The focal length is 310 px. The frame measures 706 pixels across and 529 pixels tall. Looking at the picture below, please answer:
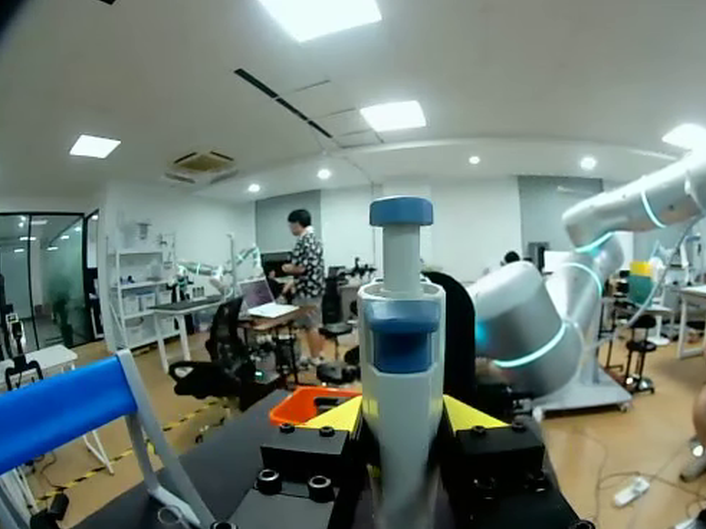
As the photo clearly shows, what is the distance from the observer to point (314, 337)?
3.019 metres

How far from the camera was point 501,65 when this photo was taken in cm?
184.7

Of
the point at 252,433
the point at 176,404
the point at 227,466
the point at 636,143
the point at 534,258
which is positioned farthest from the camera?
the point at 534,258

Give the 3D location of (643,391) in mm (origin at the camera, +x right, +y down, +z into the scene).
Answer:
(2306, 1012, 1451)

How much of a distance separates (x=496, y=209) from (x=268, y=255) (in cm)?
464.4

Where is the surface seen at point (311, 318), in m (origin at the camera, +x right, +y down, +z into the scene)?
(-0.415, 0.522, 2.951)

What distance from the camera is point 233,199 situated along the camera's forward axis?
5.990m

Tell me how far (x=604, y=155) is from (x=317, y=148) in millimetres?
4051

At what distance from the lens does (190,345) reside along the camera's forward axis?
3978 millimetres

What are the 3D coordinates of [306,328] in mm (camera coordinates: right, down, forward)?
(-471, 634, 3004)

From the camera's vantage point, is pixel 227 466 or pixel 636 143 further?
pixel 636 143

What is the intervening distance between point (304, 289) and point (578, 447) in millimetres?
2591

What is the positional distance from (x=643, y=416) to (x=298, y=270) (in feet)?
10.414

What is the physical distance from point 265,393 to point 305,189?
14.157 feet

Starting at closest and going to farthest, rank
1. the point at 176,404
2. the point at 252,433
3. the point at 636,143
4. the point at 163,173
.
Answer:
1. the point at 252,433
2. the point at 176,404
3. the point at 636,143
4. the point at 163,173

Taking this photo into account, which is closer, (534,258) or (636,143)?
(636,143)

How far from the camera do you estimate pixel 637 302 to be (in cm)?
162.7

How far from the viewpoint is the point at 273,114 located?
2.790 meters

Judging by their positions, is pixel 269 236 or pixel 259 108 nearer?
pixel 259 108

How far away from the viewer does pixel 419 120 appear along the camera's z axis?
3.002m

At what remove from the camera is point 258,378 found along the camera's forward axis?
2520 mm

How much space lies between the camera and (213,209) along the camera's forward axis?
5525 mm

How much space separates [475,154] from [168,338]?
5.606 m
